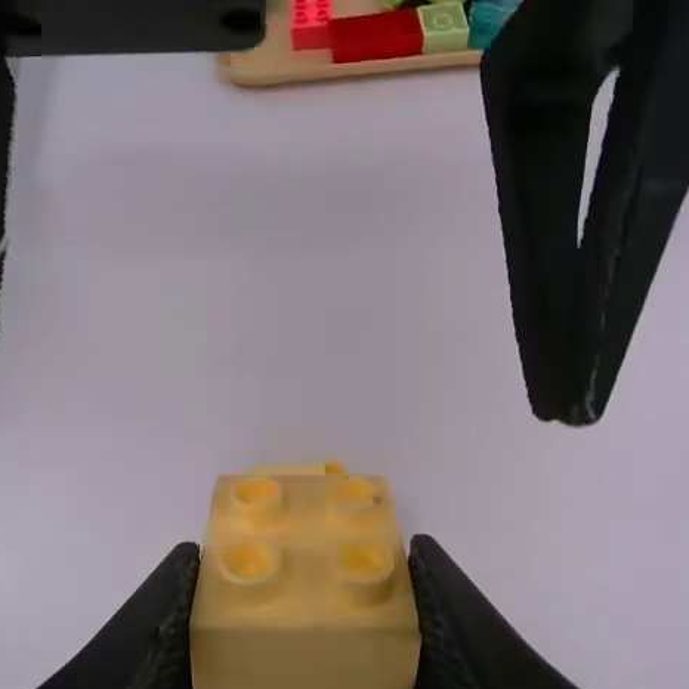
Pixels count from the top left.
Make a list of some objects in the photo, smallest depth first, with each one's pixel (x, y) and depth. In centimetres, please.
- green toy block: [445, 25], 39.4 cm
- red toy block: [396, 33], 39.7 cm

